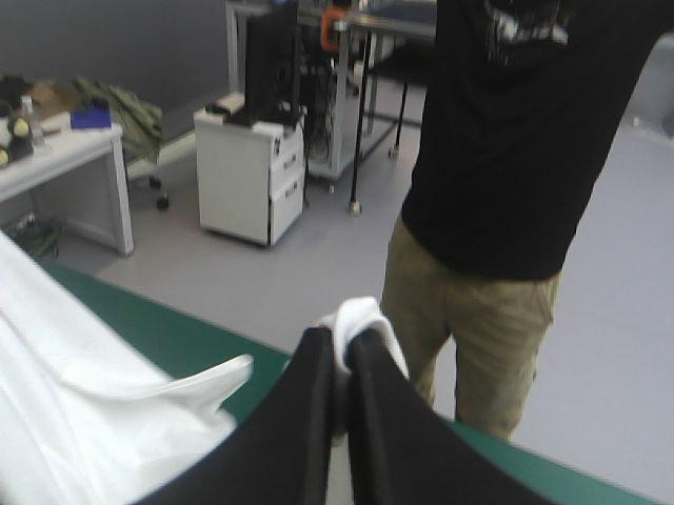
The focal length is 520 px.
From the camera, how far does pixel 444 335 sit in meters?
1.093

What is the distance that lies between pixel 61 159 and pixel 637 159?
3.851 meters

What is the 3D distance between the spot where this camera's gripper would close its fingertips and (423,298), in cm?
93.7

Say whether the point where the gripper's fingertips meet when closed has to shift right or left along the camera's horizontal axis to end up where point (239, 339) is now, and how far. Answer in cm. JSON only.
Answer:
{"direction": "left", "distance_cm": 16.9}

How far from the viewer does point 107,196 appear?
245.1 cm

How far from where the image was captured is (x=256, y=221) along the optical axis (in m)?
2.625

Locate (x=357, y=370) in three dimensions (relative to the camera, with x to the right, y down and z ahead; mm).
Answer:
(4, 27, 98)

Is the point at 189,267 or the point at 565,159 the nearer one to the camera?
the point at 565,159

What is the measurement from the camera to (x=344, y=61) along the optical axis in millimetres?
3098

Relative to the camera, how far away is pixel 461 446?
0.242ft

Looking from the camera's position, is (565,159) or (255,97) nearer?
(565,159)

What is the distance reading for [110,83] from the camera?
3.295 m

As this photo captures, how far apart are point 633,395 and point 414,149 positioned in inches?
99.01

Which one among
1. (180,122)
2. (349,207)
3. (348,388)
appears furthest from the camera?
(180,122)

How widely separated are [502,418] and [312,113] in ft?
8.342

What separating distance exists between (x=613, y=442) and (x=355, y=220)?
5.569ft

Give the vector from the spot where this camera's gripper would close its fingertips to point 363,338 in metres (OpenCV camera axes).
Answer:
(0.005, -0.009, -0.011)

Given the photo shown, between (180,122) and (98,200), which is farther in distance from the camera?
(180,122)

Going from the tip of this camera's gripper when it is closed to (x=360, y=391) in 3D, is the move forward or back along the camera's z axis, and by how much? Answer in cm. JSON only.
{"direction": "back", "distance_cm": 3.1}

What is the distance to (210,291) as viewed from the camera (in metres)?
2.322

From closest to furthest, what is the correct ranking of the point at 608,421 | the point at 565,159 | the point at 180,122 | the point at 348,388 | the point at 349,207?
the point at 348,388 → the point at 565,159 → the point at 608,421 → the point at 349,207 → the point at 180,122

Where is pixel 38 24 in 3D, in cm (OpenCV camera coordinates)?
(-154.6, -106.0, 273.1)

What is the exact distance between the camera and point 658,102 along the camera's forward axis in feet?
14.012

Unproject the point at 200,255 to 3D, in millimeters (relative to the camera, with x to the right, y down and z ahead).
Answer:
(-666, 134, 2572)

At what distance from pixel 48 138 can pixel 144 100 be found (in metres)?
1.553

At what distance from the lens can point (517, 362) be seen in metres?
0.998

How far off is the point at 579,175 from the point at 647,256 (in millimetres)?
2363
